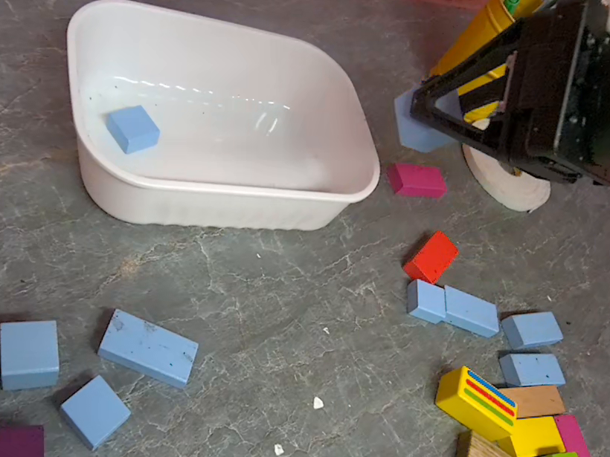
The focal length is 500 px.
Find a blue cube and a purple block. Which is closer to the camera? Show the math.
Blue cube: at (27, 338), depth: about 28.8 cm
Purple block: at (13, 452), depth: about 26.1 cm
Depths: 26.1 < 28.8
Closer: purple block
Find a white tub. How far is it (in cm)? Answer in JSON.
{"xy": [265, 155], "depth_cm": 46.3}
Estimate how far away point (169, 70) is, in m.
0.439
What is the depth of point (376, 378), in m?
0.410
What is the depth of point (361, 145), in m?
0.442
